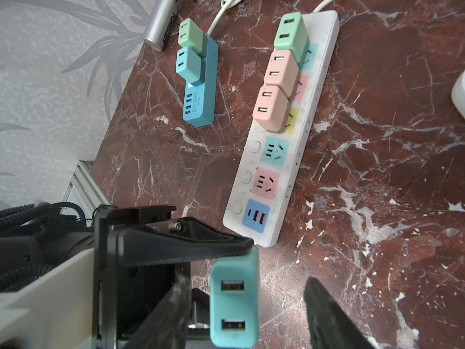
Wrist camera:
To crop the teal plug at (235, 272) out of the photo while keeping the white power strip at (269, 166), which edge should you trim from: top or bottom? Bottom.
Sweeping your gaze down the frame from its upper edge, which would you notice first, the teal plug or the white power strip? The white power strip.
